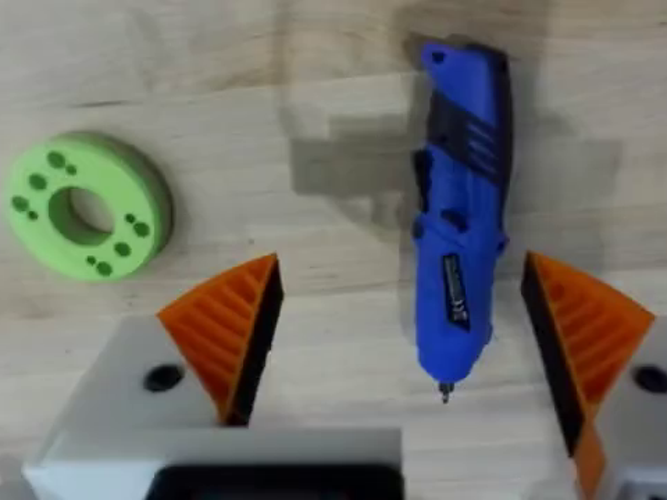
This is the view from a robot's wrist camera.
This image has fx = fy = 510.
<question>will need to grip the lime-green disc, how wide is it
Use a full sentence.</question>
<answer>Measured across, the lime-green disc comes to 9.0 cm.</answer>
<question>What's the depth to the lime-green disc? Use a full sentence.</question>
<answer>The lime-green disc appears at a camera distance of 28.2 cm.</answer>
